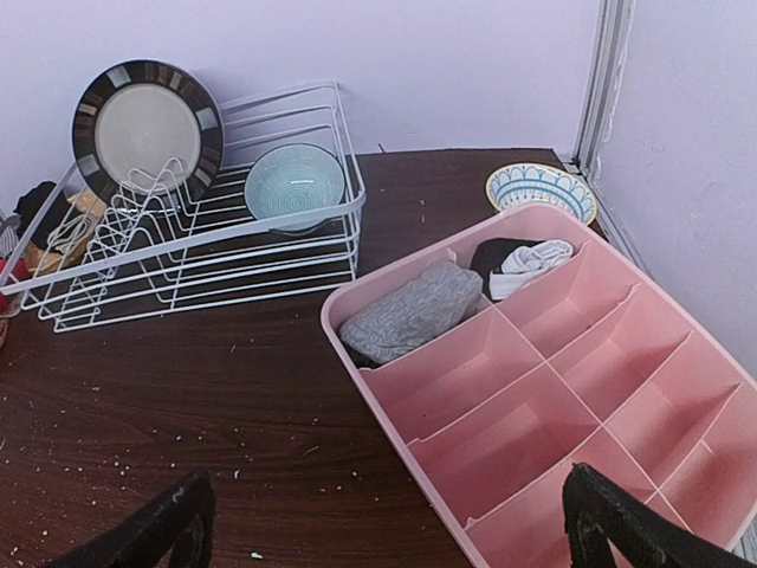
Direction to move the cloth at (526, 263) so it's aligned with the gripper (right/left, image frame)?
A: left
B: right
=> A
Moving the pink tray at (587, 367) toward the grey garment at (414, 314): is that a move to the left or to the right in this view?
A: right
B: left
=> B
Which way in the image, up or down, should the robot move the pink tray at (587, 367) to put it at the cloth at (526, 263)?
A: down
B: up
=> B
